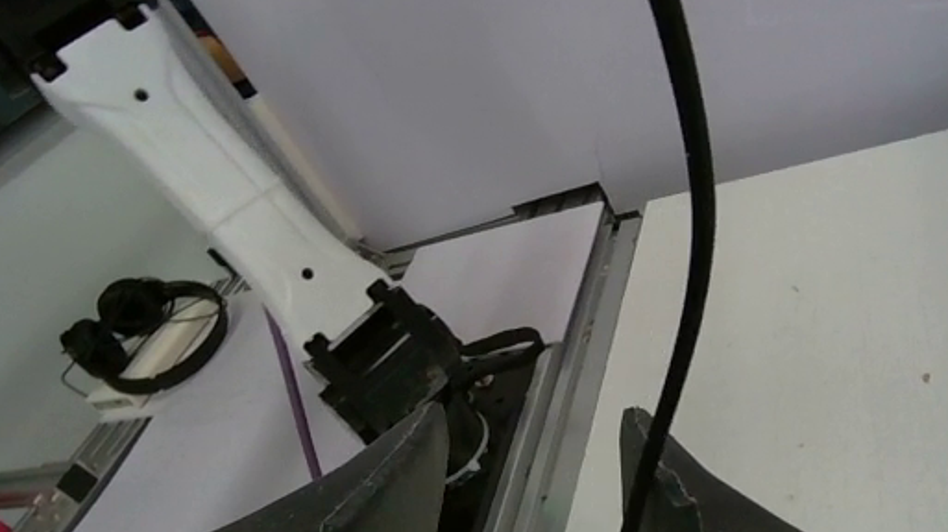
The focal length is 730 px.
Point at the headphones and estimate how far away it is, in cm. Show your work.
Pixel: (137, 307)
Edge pixels: (101, 380), (198, 283)
Size in pixels = sqrt((198 - 101)^2 + (380 - 283)^2) = 137 px
Physical size ≈ 16.0 cm
Depth = focal length * physical size / size in pixels = 730 * 16.0 / 137 = 85.3 cm
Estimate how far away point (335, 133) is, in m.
0.730
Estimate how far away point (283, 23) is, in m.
0.655
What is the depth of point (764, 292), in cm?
51.1
